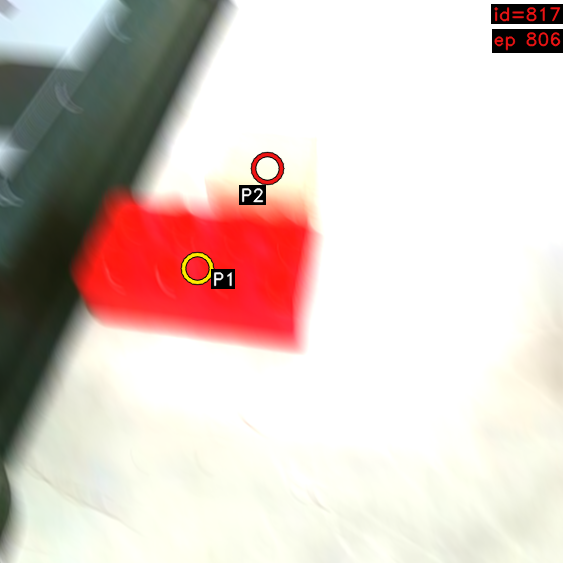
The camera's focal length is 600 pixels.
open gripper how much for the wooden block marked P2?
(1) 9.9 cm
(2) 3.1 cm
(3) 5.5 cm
(2)
